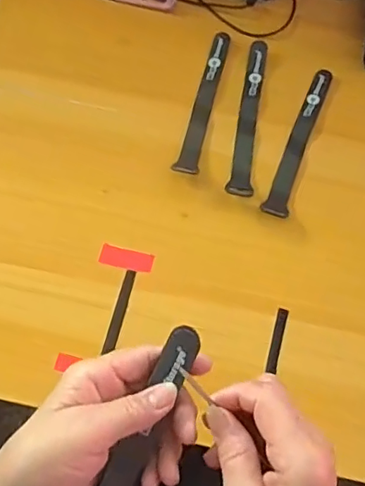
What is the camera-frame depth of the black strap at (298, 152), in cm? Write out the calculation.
Edge pixels: (330, 72), (272, 215)
Physical span across the line of sight ~ 15.7 cm
Span in the image = sqrt((330 - 272)**2 + (215 - 72)**2) = 154 px
Focal length ~ 530 px
Distance = focal length * physical span / span in the image = 530 * 15.7 / 154 = 54.0 cm
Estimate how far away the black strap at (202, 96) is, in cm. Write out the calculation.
Edge pixels: (228, 34), (183, 173)
Physical span across the line of sight ~ 15.0 cm
Span in the image = sqrt((228 - 183)**2 + (173 - 34)**2) = 146 px
Distance = focal length * physical span / span in the image = 530 * 15.0 / 146 = 54.5 cm
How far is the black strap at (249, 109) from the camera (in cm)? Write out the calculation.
Edge pixels: (254, 41), (238, 196)
Physical span across the line of sight ~ 16.0 cm
Span in the image = sqrt((254 - 238)**2 + (196 - 41)**2) = 156 px
Distance = focal length * physical span / span in the image = 530 * 16.0 / 156 = 54.4 cm
